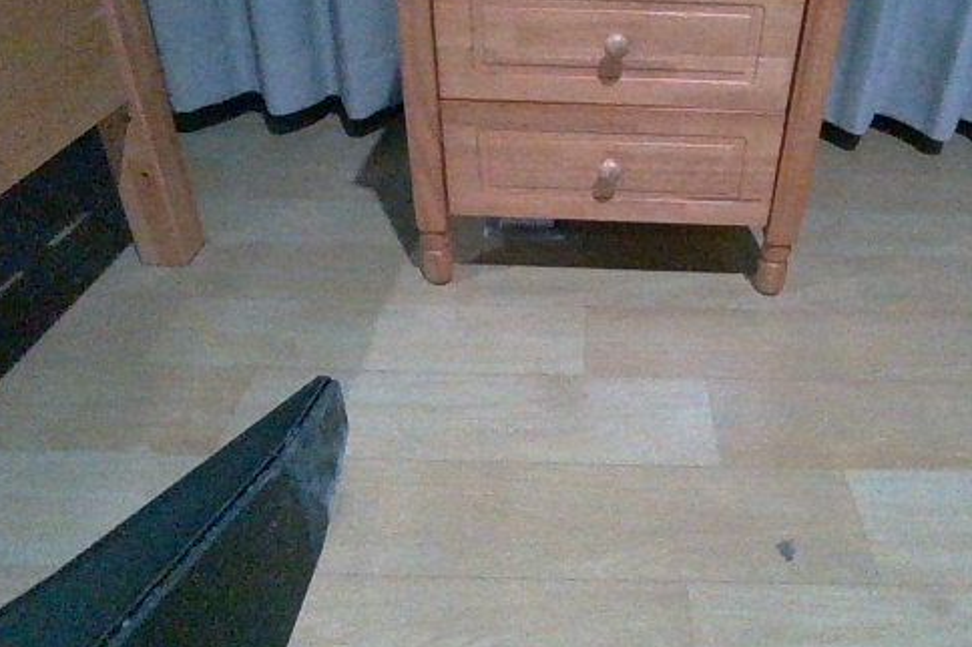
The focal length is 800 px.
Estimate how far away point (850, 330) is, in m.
0.94
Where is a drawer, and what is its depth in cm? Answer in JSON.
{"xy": [535, 33], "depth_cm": 81.3}
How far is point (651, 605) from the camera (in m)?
0.63
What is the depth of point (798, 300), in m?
0.99
